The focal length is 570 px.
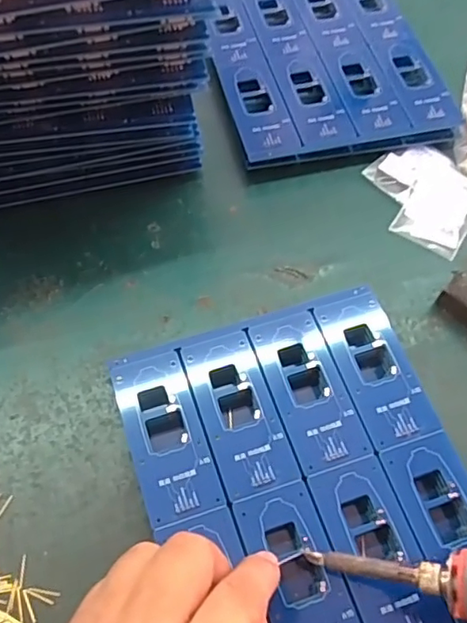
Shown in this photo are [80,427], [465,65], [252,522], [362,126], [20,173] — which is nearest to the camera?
[252,522]

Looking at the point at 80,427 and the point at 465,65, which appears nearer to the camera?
the point at 80,427

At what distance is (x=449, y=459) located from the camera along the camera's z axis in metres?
0.30

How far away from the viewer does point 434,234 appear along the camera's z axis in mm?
388

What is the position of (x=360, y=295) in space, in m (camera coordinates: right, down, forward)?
(0.076, -0.009, 0.342)

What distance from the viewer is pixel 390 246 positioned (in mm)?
384

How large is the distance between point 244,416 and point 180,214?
0.16 metres

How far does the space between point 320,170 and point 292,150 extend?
2.9cm

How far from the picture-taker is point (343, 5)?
18.84 inches

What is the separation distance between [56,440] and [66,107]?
19.1 centimetres

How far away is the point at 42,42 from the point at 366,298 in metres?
0.22

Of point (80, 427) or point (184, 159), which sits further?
point (184, 159)

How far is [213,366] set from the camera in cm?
31.7

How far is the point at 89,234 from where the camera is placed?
1.247ft

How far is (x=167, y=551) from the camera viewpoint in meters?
0.23

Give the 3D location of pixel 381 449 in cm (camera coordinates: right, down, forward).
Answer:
(7.9, 7.3, 29.9)

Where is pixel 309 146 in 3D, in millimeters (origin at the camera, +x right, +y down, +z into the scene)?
(52, -114, 401)

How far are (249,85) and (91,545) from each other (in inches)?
13.11

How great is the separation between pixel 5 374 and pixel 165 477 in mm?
117

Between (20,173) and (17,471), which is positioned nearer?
(17,471)

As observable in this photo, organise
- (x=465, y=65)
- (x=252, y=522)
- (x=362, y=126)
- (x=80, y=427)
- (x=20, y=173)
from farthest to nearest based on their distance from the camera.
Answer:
(x=465, y=65), (x=362, y=126), (x=20, y=173), (x=80, y=427), (x=252, y=522)

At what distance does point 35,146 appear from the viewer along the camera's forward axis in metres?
0.35

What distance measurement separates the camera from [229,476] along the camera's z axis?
289mm
